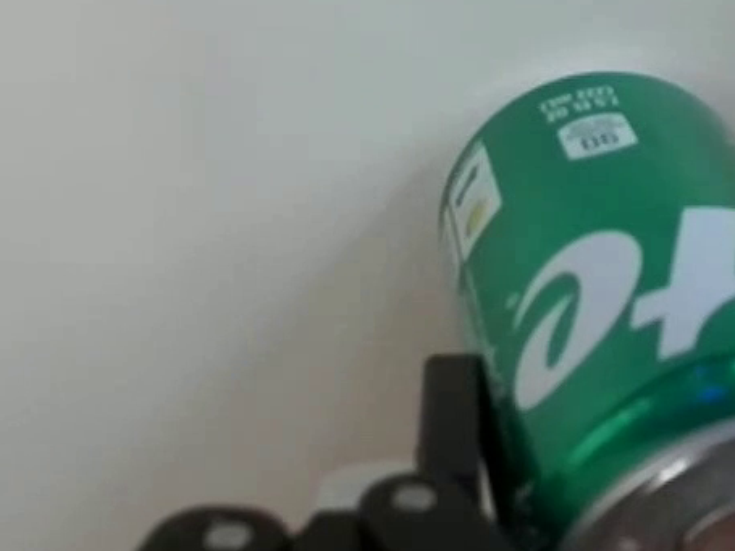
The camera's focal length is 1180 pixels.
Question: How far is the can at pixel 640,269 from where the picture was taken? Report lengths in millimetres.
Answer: Approximately 143 millimetres.

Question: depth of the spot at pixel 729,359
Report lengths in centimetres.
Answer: Roughly 12.4 centimetres from the viewpoint.

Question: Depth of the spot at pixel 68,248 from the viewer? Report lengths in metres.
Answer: 0.213 metres from the camera.

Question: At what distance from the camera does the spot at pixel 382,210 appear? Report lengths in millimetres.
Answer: 216 millimetres, roughly.

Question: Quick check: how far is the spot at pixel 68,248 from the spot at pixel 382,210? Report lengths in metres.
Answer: The distance is about 0.055 metres.

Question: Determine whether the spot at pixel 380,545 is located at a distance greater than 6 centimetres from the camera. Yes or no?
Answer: Yes

